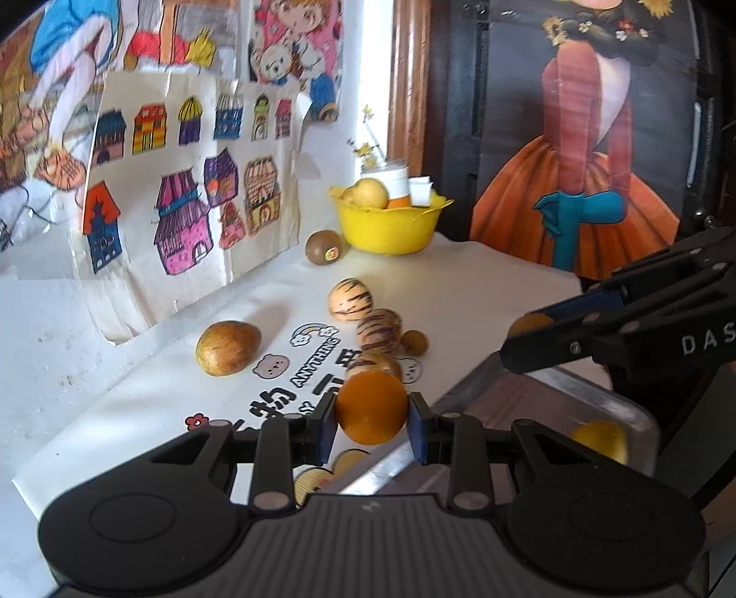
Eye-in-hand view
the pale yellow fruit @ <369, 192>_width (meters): 0.056
